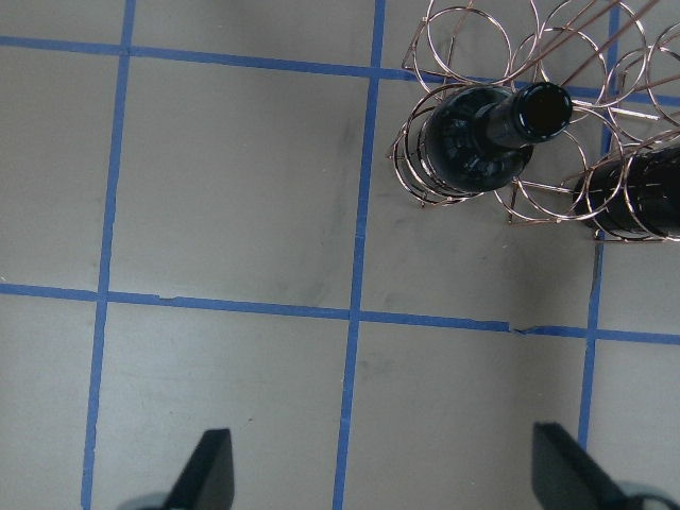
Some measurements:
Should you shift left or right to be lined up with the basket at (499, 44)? right
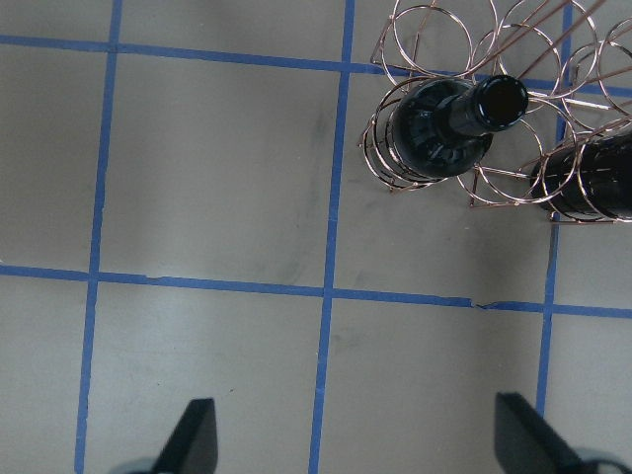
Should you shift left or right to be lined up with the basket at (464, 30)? right
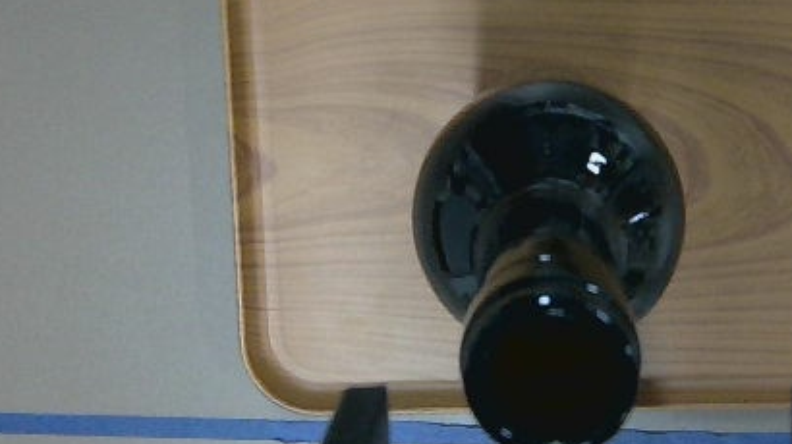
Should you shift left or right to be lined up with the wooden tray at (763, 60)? right
